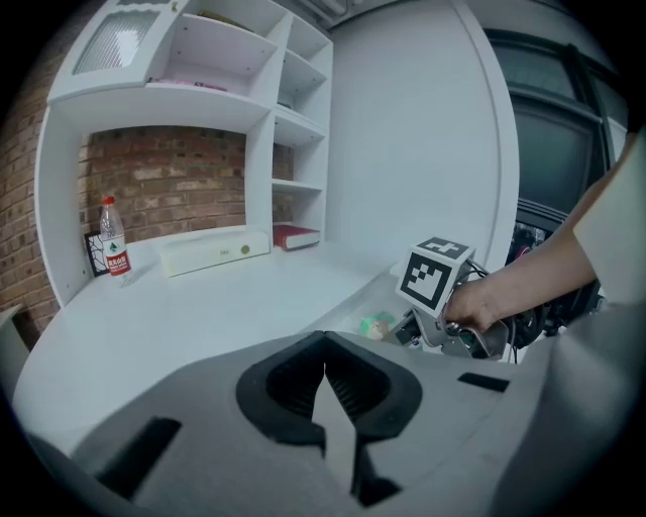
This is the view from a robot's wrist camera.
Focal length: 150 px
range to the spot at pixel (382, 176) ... 78 centimetres.
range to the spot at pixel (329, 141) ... 95 centimetres.
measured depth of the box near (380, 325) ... 26 centimetres.
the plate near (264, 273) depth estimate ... Not visible.
